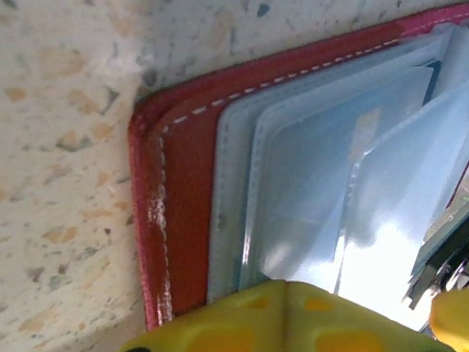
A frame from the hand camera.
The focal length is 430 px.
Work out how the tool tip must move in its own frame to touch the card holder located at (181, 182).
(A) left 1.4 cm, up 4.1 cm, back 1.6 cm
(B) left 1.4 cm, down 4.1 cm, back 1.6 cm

(A) left 1.4 cm, up 4.1 cm, back 1.6 cm

